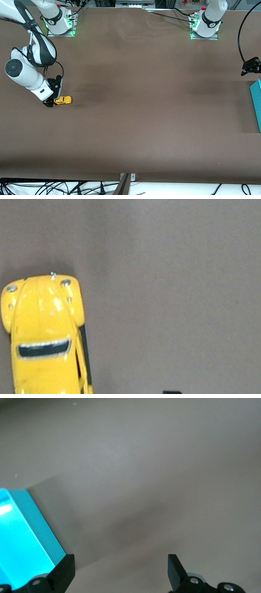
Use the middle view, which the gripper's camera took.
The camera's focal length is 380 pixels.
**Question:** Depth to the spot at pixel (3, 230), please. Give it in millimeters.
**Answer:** Approximately 222 mm

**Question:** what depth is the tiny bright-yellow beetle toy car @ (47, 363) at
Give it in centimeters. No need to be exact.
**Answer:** Approximately 20 cm

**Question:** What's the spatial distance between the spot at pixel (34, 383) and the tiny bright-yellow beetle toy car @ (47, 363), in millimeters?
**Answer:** Approximately 13 mm

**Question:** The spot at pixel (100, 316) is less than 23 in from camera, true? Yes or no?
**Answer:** Yes

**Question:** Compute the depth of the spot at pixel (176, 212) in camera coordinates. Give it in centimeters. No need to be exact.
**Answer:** Approximately 24 cm

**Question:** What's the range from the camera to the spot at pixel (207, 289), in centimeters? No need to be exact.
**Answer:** Approximately 25 cm

